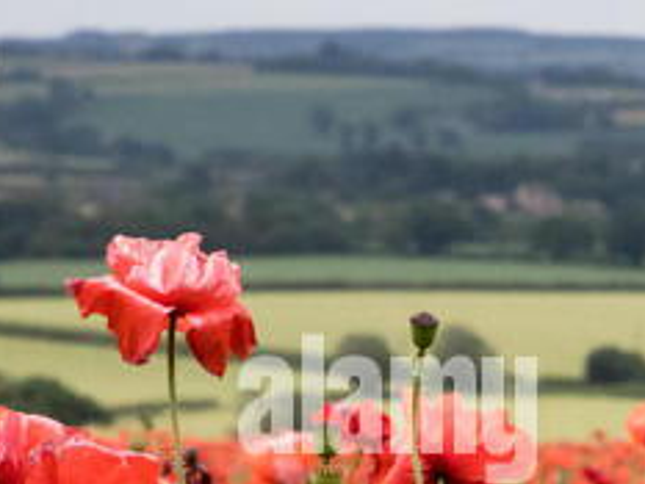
* **straight-line distance the red poppy flower at pixel (170, 300) to the surface at (125, 319) (cm):** 2
* **camera range to the surface at (114, 300) (cm):** 88
* **depth of the red poppy flower at pixel (170, 300) (cm):** 88
* **the surface at (128, 283) observed depth (cm):** 89
* **the surface at (173, 264) distance from lens (cm):** 88
* **sensor-to-surface at (125, 319) distance (cm):** 88
* **distance between the surface at (128, 283) and the surface at (173, 264) (cm):** 2
